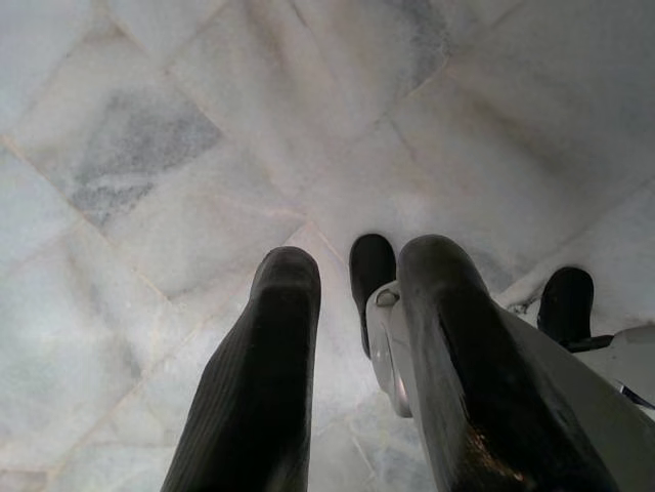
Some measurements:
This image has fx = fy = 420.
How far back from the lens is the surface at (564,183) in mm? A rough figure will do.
620 millimeters

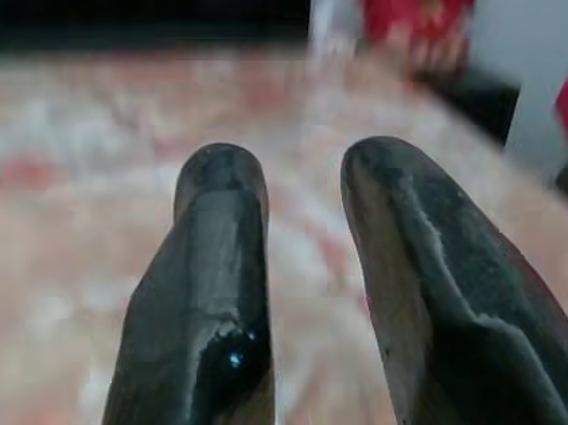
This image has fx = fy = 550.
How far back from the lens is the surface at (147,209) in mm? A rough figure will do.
385 millimeters

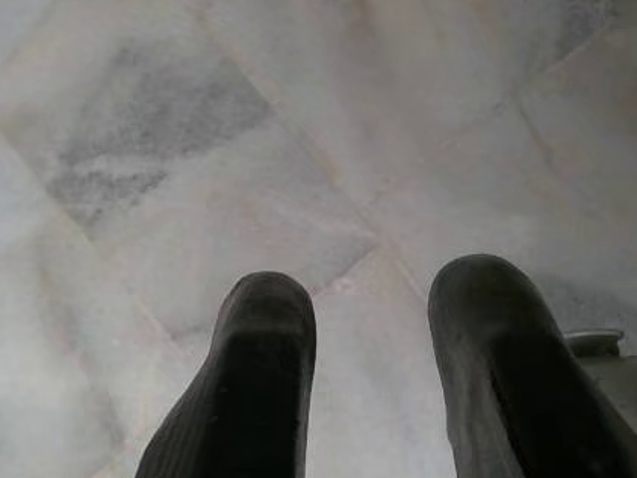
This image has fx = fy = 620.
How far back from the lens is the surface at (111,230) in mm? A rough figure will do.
690 millimeters

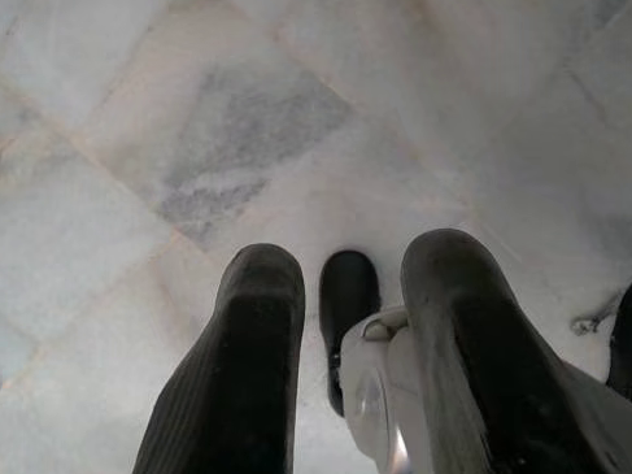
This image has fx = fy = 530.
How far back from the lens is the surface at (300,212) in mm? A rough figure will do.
637 millimeters

